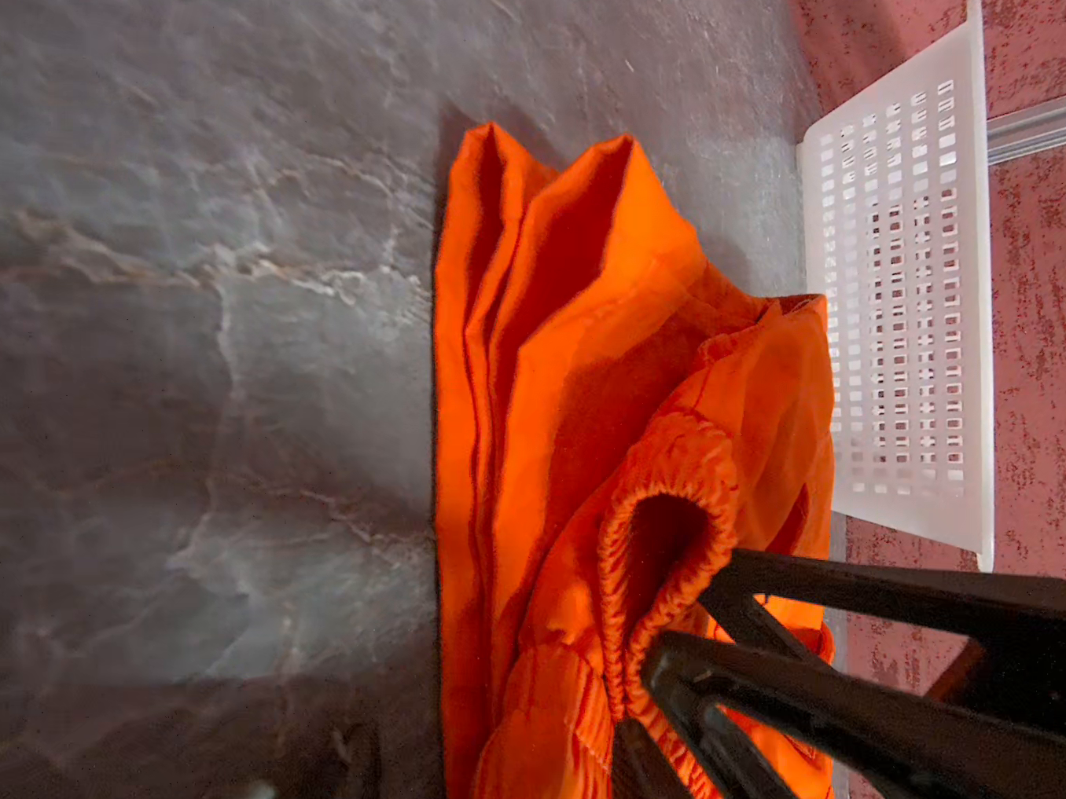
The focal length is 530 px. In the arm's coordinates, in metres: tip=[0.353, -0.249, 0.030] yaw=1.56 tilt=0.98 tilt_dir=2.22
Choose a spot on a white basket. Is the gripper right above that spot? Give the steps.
White basket: at (896, 152)
Going straight down, the gripper lands at: (411, 722)
Error right in the image ≈ 0.361 m
Error up in the image ≈ 0.254 m
Image right, in the arm's axes = (cos(yaw), sin(yaw)) = (cos(1.56), sin(1.56)) = (0.011, 1.000)
Image up, in the arm's axes = (-sin(yaw), cos(yaw)) = (-1.000, 0.011)
Move = error right × image right + error up × image up = 0.361 × (0.011, 1.000) + 0.254 × (-1.000, 0.011) = (-0.250, 0.364) m
Target = tip + move = (0.353, -0.249) + (-0.250, 0.364) = (0.103, 0.115) m
Distance to move = √((-0.250)² + 0.364²) = 0.442 m
Lined up (within 0.02 m)? 0.442 ≥ 0.02, so no
